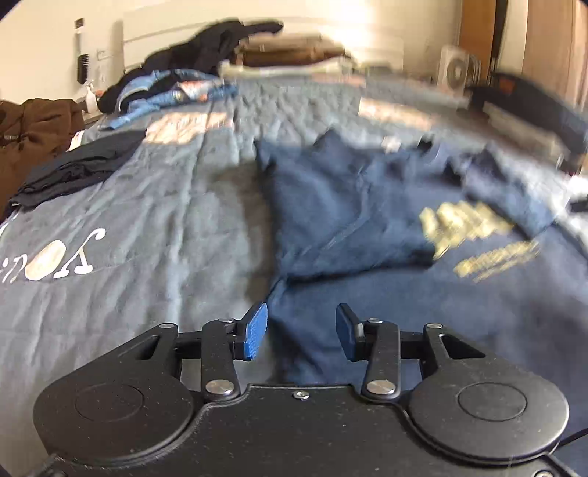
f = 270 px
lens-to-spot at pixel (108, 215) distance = 269 millimetres
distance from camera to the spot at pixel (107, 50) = 1009 millimetres
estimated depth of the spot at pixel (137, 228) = 252 millimetres
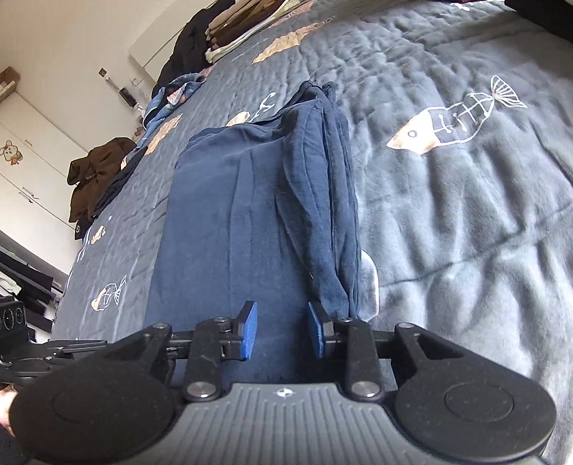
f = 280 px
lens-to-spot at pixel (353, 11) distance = 518 millimetres
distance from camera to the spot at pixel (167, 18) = 1295 millimetres
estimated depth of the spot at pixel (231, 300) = 187 millimetres
